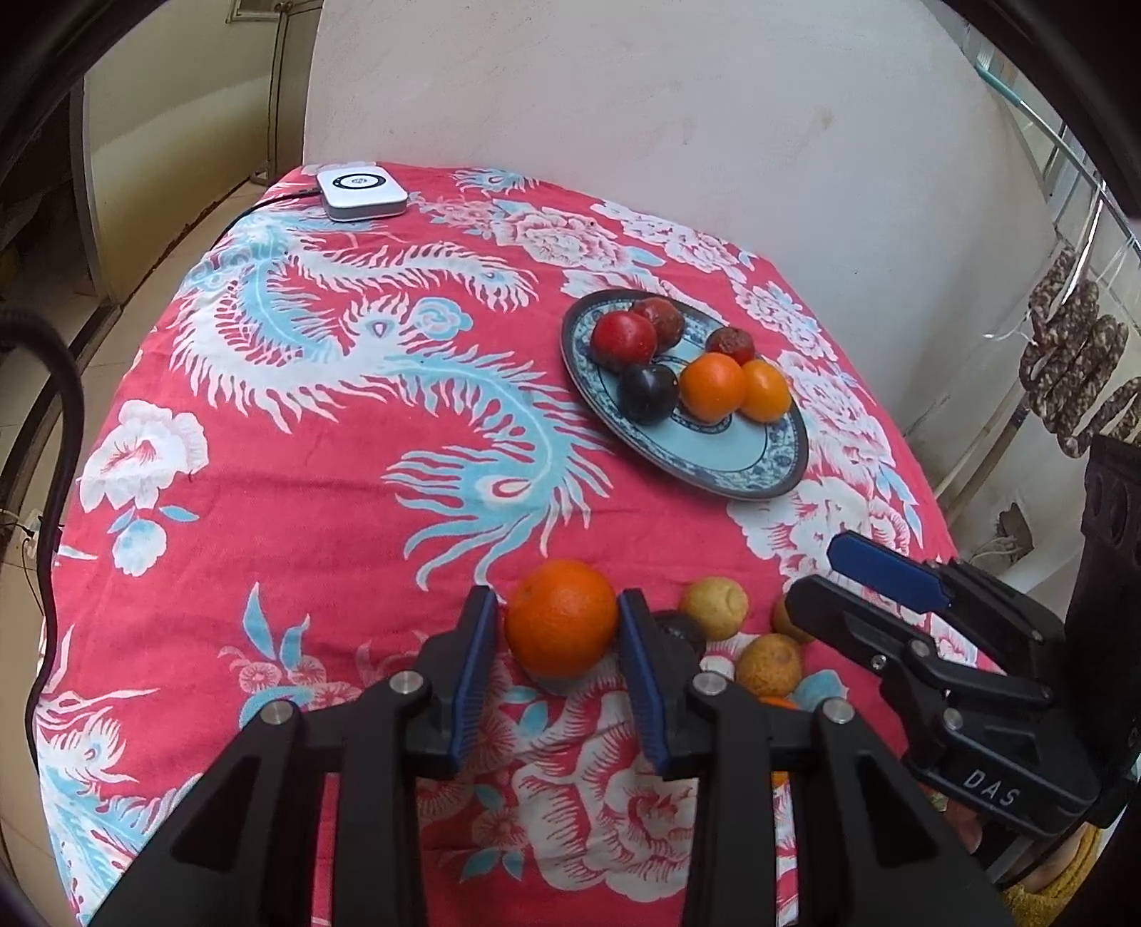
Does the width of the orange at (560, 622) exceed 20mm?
Yes.
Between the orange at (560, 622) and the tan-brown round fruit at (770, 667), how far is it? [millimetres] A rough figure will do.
79mm.
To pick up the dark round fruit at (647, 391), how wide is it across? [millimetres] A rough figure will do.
27mm.
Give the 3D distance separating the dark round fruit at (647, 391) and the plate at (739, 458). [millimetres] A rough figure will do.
63mm.
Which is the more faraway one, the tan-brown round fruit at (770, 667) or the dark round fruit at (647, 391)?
The dark round fruit.
